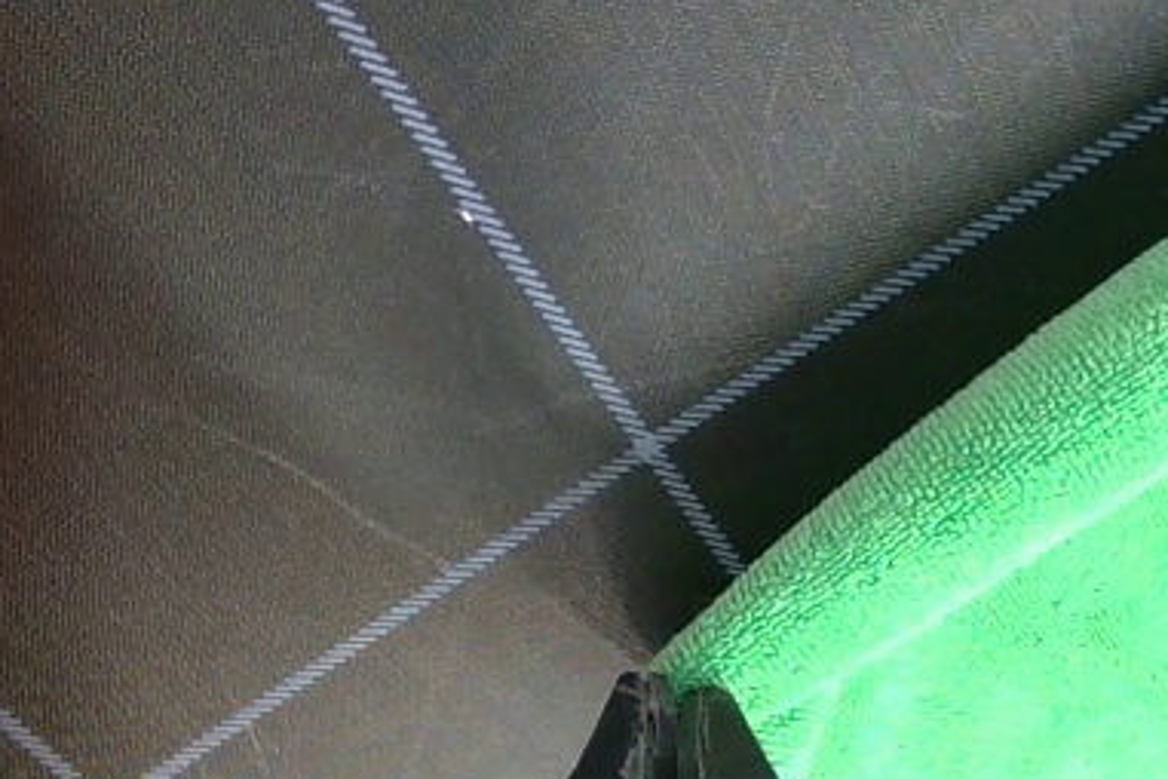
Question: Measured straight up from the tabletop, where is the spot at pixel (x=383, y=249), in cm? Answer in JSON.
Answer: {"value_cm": 0.0}

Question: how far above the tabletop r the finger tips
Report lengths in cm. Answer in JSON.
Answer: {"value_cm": 4.1}

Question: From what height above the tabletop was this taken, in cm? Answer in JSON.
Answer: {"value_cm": 16.7}

